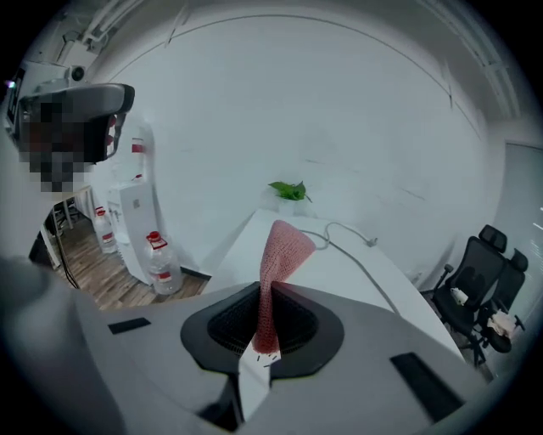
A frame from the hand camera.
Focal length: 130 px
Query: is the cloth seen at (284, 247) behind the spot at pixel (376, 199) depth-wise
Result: Nope.
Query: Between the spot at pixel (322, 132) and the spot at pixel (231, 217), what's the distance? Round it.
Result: 29 in.
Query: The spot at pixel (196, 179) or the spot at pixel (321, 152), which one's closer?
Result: The spot at pixel (321, 152).
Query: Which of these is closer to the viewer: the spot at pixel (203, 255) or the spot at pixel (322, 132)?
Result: The spot at pixel (322, 132).
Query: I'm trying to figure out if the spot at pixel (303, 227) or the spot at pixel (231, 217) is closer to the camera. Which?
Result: The spot at pixel (303, 227).
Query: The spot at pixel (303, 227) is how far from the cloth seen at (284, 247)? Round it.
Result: 19 in.
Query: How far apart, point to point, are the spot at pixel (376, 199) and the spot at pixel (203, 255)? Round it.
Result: 51 in.
